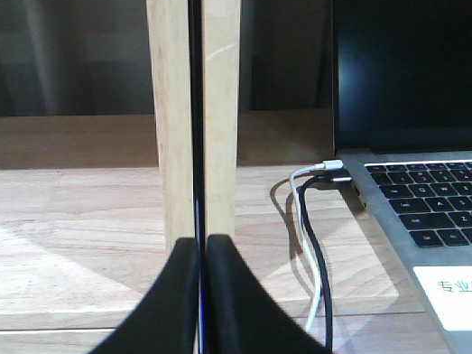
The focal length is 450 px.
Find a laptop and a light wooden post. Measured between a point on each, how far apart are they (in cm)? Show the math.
Laptop: pixel (416, 43), depth: about 43.2 cm
Light wooden post: pixel (217, 36), depth: about 17.8 cm
Offset across the image: about 20.9 cm
Depth offset = 43.2 - 17.8 = 25.4 cm
Straight-line distance = sqrt(offset across the image^2 + depth offset^2) = sqrt(20.9^2 + 25.4^2) = 32.9 cm
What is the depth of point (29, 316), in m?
0.293
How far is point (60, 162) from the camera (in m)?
0.456
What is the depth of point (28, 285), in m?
0.311
